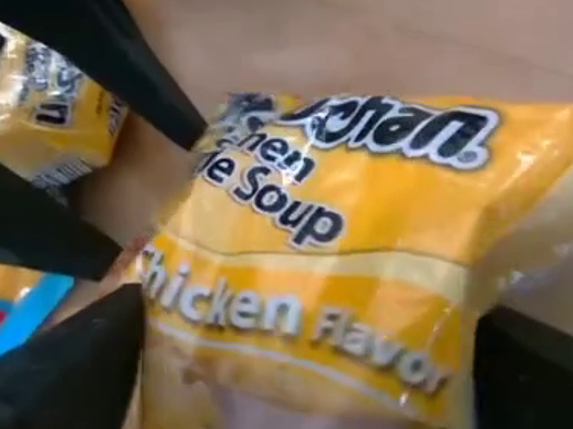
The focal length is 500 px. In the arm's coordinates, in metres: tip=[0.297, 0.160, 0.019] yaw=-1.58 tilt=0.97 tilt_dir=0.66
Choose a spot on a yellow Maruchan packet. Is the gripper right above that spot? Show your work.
Yellow Maruchan packet: at (373, 206)
Where the gripper would land: (286, 305)
Offset right in the image ≈ 0.033 m
Offset up in the image ≈ 0.008 m
Image right, in the arm's axes = (cos(yaw), sin(yaw)) = (cos(-1.58), sin(-1.58)) = (-0.009, -1.000)
Image up, in the arm's axes = (-sin(yaw), cos(yaw)) = (1.000, -0.009)
Move = offset right × image right + offset up × image up = 0.033 × (-0.009, -1.000) + 0.008 × (1.000, -0.009) = (0.008, -0.033) m
New position = tip + move = (0.297, 0.160) + (0.008, -0.033) = (0.305, 0.127) m
Distance to move = √(0.008² + (-0.033)²) = 0.034 m
Lined up (within 0.02 m)? 0.034 ≥ 0.02, so no
